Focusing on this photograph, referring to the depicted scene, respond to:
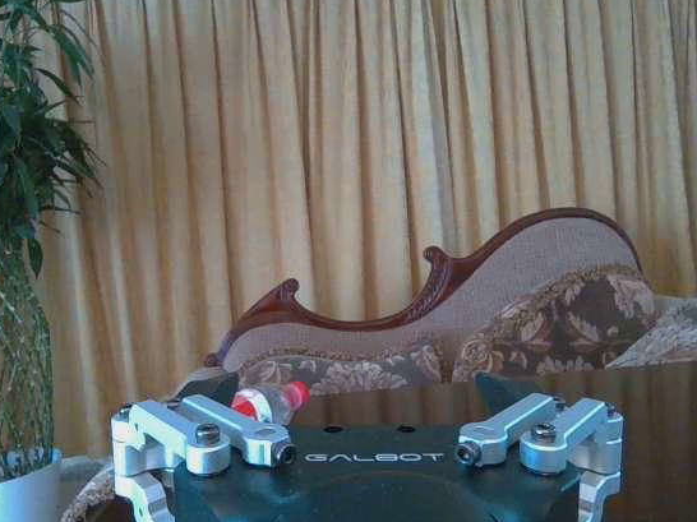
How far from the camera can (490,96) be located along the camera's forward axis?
248.2 centimetres

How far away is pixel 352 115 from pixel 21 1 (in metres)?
1.366

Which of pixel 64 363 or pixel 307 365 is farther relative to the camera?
pixel 64 363

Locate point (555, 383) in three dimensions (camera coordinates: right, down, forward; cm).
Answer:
(28.1, 16.6, 68.6)

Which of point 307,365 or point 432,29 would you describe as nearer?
point 307,365

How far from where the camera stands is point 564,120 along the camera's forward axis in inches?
99.17

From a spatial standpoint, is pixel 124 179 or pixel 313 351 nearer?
pixel 313 351

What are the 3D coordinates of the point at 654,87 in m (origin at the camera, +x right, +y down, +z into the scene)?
(1.528, -0.868, 2.554)

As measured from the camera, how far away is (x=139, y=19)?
2326mm

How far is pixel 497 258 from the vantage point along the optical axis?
1933mm

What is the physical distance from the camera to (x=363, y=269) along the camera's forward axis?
2440 millimetres

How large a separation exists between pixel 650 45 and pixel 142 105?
98.61 inches

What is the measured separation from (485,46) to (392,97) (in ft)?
1.716

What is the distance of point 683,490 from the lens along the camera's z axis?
41.7 centimetres

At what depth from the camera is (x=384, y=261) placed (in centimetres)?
244.8

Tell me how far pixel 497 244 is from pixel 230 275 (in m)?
1.231

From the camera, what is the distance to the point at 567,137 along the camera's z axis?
99.32 inches

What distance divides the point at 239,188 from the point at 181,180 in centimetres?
27.2

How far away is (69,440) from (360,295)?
1560 mm

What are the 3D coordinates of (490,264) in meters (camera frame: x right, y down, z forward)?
(0.542, 0.015, 1.934)

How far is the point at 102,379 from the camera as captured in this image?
234.8 cm
